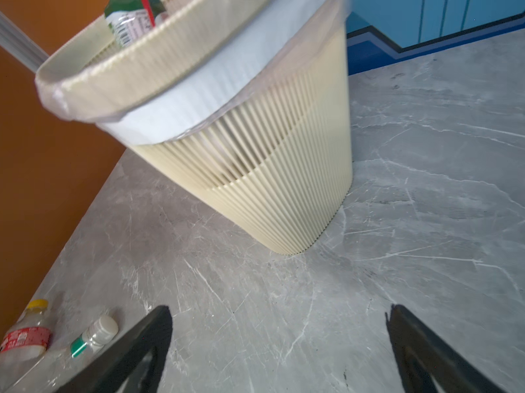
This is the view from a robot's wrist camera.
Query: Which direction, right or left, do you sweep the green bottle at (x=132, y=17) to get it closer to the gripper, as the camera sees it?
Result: right
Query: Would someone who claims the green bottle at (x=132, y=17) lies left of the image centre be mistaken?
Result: no
